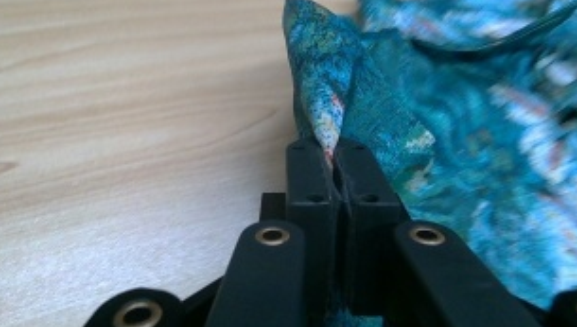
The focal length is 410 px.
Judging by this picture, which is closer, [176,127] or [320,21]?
[320,21]

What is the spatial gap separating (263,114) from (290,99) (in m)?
0.015

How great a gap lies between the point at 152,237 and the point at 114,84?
7.1cm

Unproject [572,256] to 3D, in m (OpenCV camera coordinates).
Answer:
(0.104, 0.034, 0.152)

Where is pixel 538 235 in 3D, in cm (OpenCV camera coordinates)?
(9.3, 2.7, 15.5)

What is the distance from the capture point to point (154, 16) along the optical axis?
0.633 ft

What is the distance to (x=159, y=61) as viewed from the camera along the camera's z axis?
0.586 ft

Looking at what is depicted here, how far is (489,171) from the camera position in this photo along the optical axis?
0.168 meters

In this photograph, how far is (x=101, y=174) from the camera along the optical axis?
0.147 metres

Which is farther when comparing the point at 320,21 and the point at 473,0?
the point at 473,0

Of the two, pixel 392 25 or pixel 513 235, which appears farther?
pixel 392 25

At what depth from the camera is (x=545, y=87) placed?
0.188 metres

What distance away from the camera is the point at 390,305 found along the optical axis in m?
0.079

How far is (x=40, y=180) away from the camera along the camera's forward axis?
0.470 feet

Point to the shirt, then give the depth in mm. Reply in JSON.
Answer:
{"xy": [328, 103], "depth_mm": 120}

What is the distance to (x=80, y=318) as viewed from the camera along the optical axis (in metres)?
0.123

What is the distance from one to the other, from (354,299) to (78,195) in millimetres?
106

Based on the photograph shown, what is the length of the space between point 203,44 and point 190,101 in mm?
34
